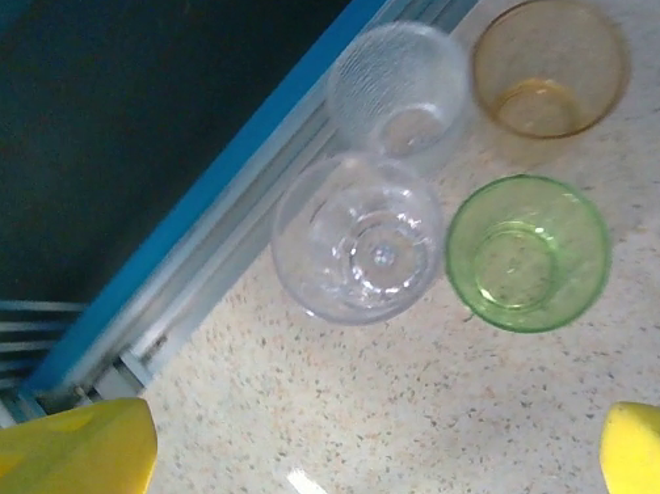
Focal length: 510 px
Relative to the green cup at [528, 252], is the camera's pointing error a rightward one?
No
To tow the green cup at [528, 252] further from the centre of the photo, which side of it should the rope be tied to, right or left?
Right
